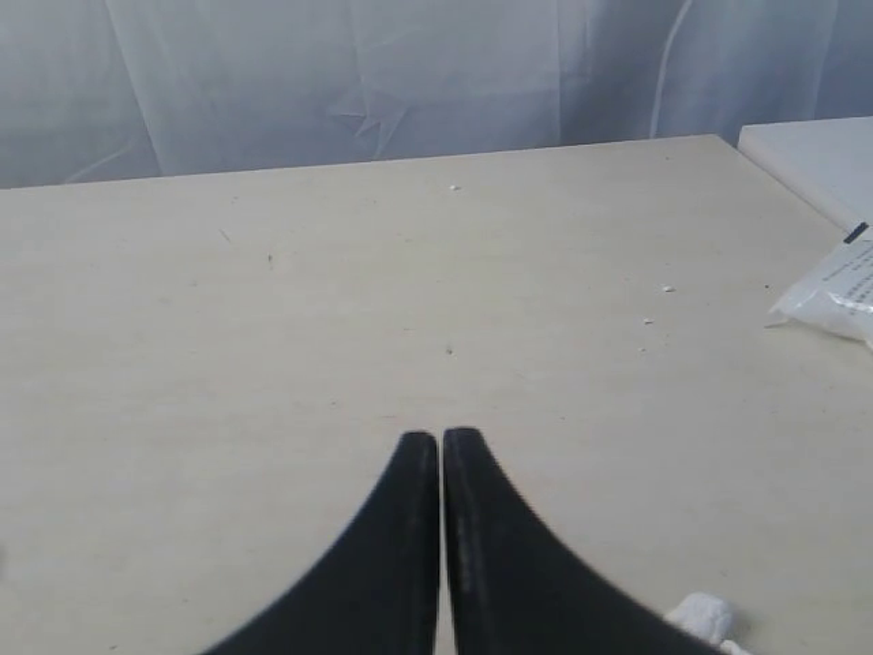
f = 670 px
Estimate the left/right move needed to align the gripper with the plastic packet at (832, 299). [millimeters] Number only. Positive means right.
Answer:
+238
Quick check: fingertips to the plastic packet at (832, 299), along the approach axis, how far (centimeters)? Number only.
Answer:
27.3
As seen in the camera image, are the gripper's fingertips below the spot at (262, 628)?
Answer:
no
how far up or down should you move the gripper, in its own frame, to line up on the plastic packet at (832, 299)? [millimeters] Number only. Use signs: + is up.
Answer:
-67
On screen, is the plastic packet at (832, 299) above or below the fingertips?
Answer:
above
